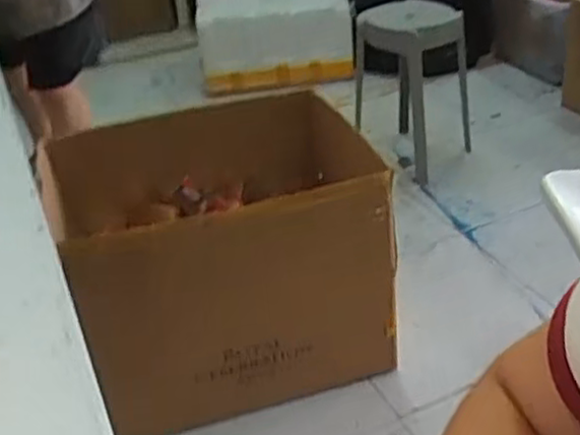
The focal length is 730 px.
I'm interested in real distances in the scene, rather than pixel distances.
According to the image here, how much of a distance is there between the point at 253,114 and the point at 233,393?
561mm

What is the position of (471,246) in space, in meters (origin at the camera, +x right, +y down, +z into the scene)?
(0.449, 0.072, 1.766)

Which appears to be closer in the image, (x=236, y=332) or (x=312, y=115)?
(x=236, y=332)

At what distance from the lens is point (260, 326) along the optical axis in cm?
128.4

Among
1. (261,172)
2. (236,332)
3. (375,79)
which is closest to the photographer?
(236,332)

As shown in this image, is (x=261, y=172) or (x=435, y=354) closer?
(x=435, y=354)

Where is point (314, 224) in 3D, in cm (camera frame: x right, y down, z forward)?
(4.1, 1.1, 119.9)

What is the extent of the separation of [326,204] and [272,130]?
17.38 inches

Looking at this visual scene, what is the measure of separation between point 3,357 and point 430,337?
1.145 meters

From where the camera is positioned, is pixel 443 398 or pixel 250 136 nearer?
pixel 443 398

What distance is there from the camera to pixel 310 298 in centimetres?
128.8

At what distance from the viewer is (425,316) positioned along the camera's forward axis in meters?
1.558

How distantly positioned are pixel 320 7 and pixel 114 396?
174.3 centimetres

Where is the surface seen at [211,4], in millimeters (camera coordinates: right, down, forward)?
(-286, -785, 2712)

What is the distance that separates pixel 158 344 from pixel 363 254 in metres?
0.380

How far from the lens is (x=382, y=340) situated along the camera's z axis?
138.7 centimetres

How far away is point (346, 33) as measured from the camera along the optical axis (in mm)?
2799

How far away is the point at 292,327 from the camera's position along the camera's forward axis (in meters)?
1.302

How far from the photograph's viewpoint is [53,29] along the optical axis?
5.707ft

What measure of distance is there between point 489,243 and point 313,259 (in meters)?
0.709

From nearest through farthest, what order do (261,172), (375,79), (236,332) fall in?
(236,332) → (261,172) → (375,79)

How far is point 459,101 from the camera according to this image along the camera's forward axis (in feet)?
7.271

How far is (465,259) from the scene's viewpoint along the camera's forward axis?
1.710m
